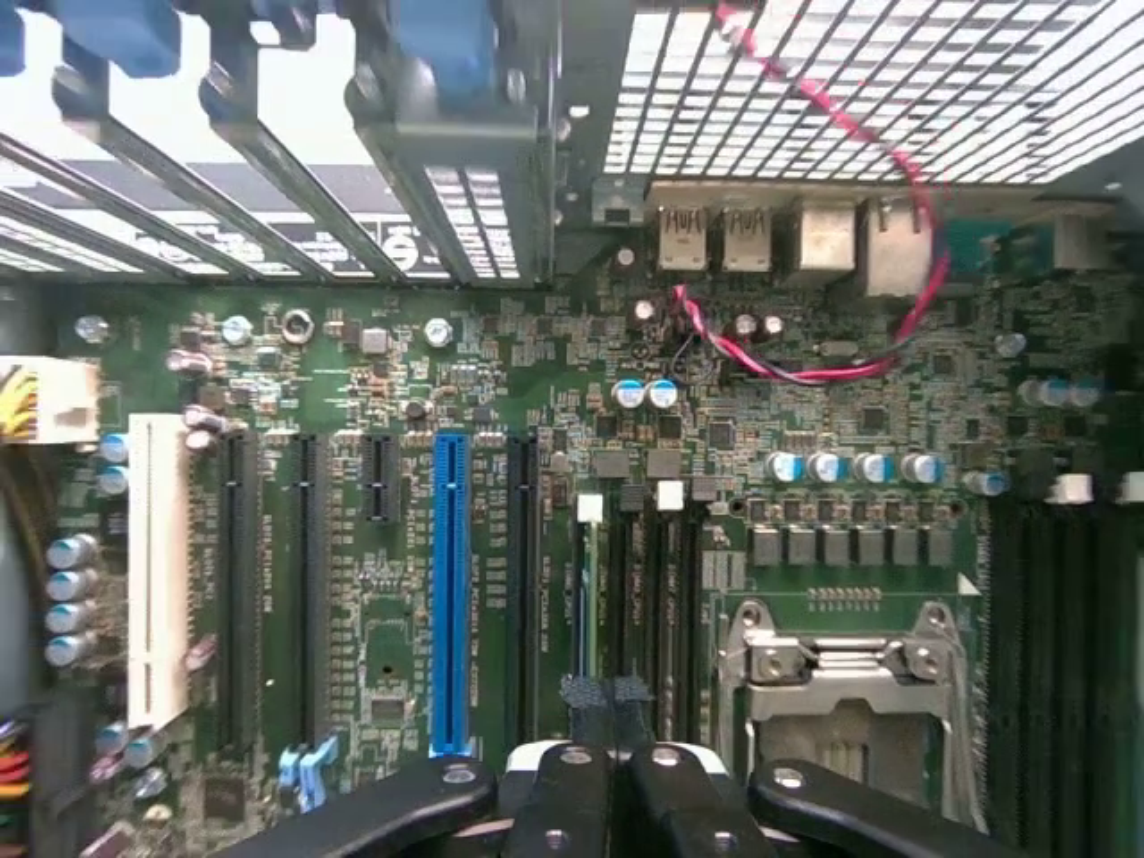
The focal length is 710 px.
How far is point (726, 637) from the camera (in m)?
0.202
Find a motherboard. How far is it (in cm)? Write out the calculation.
Location: (431, 504)
Edge pixels: (59, 563), (991, 522)
Span in pixels = sqrt((991 - 59)^2 + (563 - 522)^2) = 933 px
Actual span: about 27.5 cm
Depth = focal length * actual span / span in pixels = 710 * 27.5 / 933 = 20.9 cm
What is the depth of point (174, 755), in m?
0.207
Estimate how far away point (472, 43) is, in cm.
9.0
